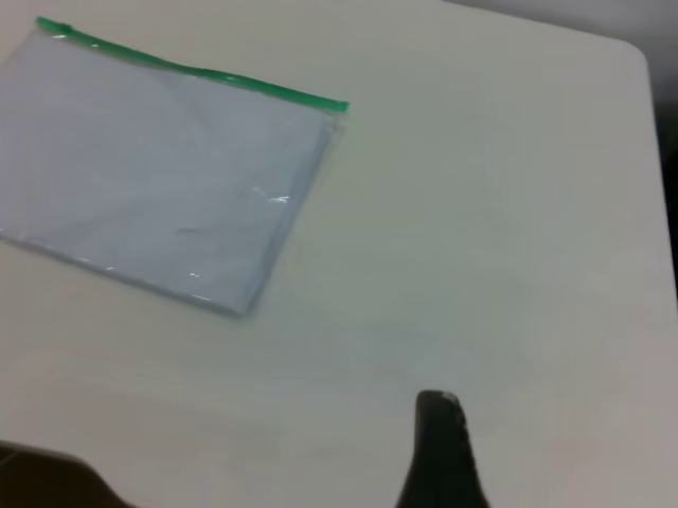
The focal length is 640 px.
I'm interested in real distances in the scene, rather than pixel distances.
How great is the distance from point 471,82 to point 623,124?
158mm

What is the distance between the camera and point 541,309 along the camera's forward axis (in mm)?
537

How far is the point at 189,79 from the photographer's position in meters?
0.621

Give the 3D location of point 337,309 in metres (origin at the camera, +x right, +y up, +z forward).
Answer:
(0.003, -0.040, 0.516)

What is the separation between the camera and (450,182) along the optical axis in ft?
1.952

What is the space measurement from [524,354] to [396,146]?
0.740ft

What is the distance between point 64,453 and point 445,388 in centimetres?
27.4

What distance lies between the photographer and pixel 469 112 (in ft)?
2.106

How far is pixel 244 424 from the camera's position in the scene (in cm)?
46.1

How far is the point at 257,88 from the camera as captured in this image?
2.051ft

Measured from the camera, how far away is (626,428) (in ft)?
1.616

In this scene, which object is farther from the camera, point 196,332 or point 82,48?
point 82,48

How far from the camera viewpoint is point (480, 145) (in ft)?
2.040

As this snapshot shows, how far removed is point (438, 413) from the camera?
114mm

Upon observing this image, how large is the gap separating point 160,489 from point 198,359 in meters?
0.094

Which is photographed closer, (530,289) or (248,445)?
(248,445)

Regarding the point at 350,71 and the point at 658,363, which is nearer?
the point at 658,363

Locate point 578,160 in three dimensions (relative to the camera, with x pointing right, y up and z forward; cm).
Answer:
(23.7, 9.6, 62.6)

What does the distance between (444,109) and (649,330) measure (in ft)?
0.909

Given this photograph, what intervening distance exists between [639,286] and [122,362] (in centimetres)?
43.0

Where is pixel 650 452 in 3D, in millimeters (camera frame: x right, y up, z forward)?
(237, -144, 485)
